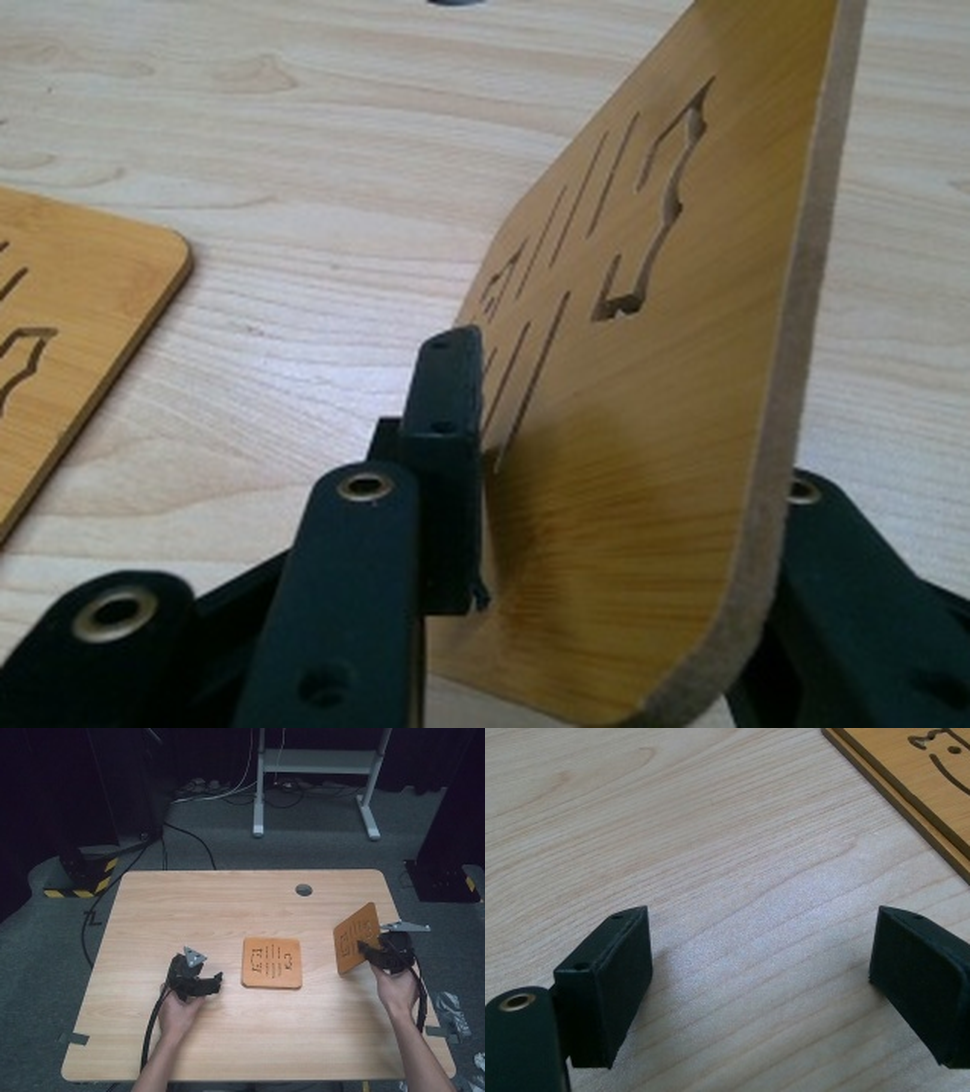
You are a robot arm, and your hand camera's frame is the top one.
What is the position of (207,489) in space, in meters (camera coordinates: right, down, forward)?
(-0.078, 0.035, 0.185)

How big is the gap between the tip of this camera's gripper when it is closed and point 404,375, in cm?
9.3

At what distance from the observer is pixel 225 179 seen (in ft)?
0.81

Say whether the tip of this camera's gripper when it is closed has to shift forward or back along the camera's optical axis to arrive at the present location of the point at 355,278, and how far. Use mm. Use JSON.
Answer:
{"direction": "forward", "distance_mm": 107}

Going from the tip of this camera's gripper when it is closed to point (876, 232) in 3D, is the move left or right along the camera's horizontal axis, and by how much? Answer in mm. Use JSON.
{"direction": "right", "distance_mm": 120}

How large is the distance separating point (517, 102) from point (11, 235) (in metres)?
0.19

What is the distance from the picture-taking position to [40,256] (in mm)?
223

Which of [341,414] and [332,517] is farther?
[341,414]

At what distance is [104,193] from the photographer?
0.812 feet

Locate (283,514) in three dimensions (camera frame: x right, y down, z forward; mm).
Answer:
(-55, 41, 180)

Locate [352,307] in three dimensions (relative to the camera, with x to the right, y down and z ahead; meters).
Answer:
(-0.042, -0.018, 0.213)

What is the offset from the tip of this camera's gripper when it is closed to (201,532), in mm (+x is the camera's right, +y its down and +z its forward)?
(-86, 39, 67)

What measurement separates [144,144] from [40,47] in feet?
0.32

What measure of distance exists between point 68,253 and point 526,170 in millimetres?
160

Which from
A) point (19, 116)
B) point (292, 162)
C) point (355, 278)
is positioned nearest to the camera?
point (355, 278)

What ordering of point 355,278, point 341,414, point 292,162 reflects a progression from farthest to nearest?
point 292,162
point 355,278
point 341,414

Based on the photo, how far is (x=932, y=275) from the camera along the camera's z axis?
0.672 ft

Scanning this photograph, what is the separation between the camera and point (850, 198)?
222mm

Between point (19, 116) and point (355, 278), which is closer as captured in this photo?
point (355, 278)

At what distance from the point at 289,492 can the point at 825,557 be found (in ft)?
0.49

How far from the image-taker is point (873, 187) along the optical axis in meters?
0.22

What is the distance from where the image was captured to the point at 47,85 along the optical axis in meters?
0.28

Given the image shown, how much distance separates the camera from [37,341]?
0.673 feet

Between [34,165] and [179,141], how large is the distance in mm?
58

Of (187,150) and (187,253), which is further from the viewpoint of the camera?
(187,150)

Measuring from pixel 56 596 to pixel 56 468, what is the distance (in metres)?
0.04

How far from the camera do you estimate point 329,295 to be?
216 mm
